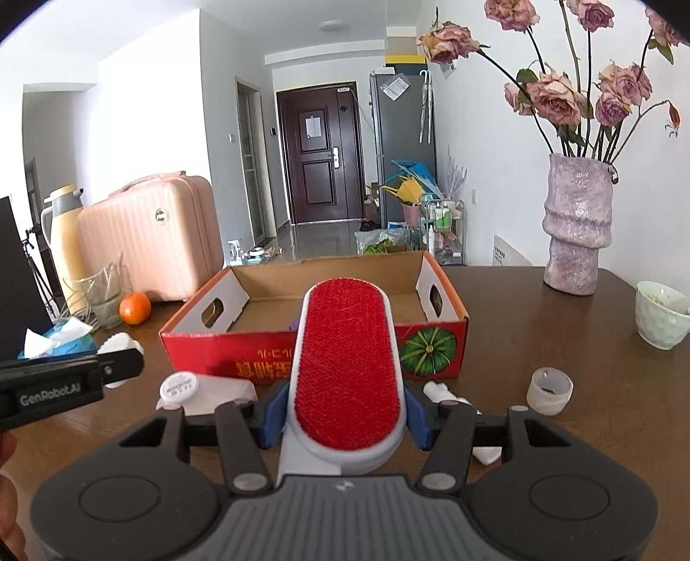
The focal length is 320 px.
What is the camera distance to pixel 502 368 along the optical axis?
12.95 inches

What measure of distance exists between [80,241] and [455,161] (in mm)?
2220

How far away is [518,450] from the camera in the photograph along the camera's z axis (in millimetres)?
64

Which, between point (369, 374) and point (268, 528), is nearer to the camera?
point (268, 528)

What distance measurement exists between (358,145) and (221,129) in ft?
7.39

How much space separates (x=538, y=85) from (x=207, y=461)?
20.96 inches

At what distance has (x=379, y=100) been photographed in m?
2.47

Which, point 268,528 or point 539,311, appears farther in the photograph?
point 539,311

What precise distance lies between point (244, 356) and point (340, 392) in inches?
8.56

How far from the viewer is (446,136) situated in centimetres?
215.3

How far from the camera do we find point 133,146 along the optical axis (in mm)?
2290

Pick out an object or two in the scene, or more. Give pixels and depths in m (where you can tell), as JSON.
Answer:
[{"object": "pale bowl", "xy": [662, 315]}, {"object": "flat white bottle", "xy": [203, 391], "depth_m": 0.269}, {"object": "white tube", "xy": [449, 395]}, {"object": "small white cup", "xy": [550, 391], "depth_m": 0.269}, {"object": "red-faced lint brush", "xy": [345, 358], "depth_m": 0.142}]

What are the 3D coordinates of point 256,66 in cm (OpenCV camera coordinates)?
(-118.5, -323.4, 320.5)

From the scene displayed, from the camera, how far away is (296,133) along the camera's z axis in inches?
164.62

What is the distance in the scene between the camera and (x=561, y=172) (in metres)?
0.40

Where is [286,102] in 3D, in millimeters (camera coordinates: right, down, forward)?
(-883, -3072, 3950)

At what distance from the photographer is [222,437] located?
0.07 m

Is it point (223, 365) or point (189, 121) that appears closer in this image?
point (223, 365)
